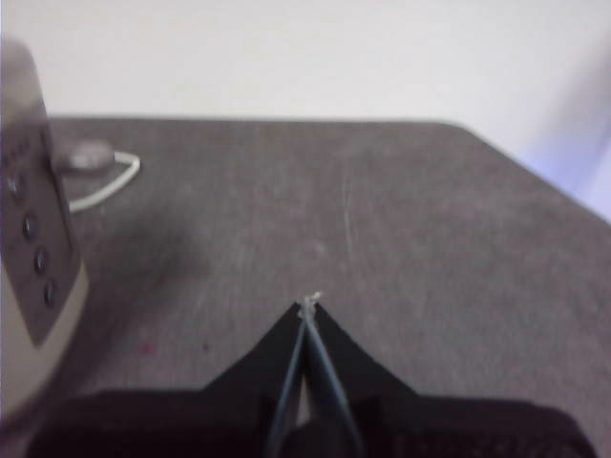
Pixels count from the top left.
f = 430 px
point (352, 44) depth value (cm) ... 69
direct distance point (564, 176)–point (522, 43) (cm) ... 30
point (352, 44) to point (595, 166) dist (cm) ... 57
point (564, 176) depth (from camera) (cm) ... 88
